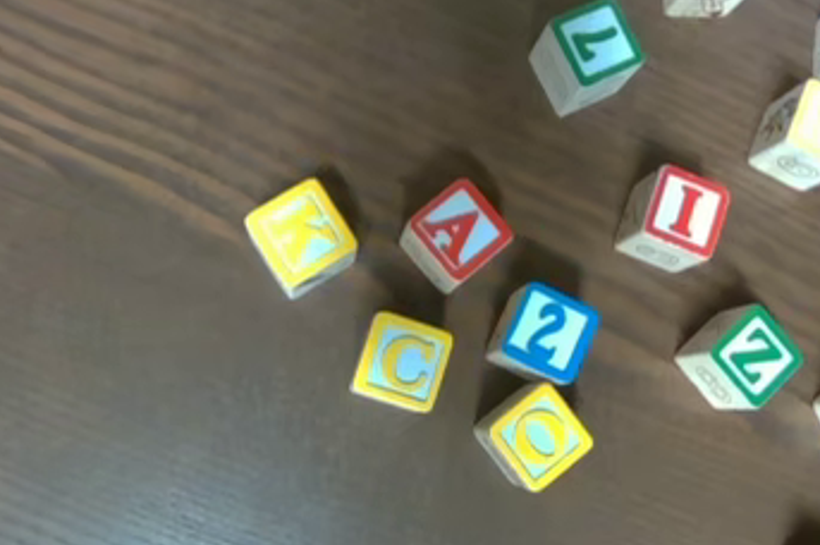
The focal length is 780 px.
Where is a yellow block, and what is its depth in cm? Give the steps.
Pixel: (400, 369)
Opposite edges: (389, 403), (416, 324)
Apparent size = √((416 - 389)² + (403 - 324)²) = 83 px
Actual size ≈ 3.0 cm
Depth = focal length · actual size / apparent size = 780 · 3.0 / 83 = 28.2 cm
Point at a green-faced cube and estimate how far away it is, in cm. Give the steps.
Pixel: (586, 53)
Opposite edges: (538, 78), (632, 31)
Apparent size = √((632 - 538)² + (78 - 31)²) = 105 px
Actual size ≈ 4.0 cm
Depth = focal length · actual size / apparent size = 780 · 4.0 / 105 = 29.7 cm
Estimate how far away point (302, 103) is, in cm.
30.9
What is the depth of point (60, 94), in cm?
29.5
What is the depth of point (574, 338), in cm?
28.7
